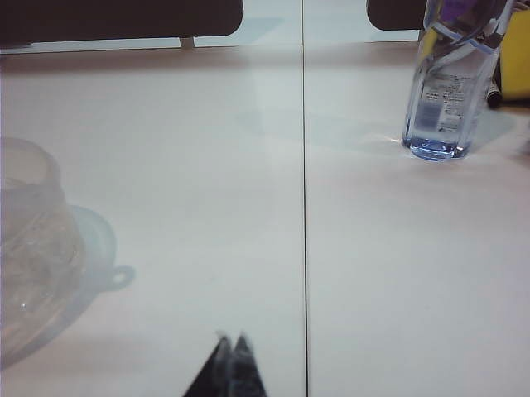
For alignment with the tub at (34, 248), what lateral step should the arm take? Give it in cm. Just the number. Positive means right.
-13.3
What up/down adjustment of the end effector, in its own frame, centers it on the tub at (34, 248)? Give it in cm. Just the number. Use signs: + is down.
6.1
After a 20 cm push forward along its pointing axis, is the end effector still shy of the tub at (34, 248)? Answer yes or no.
no
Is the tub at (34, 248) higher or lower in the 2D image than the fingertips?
higher
